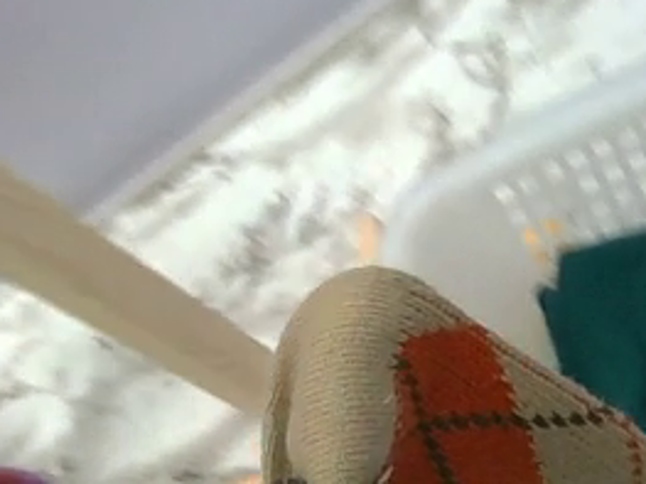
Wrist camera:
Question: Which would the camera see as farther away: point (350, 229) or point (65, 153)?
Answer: Point (65, 153)

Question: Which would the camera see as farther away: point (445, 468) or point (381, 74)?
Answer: Point (381, 74)

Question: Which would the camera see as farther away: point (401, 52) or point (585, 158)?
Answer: Point (401, 52)

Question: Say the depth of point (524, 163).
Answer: 377 mm

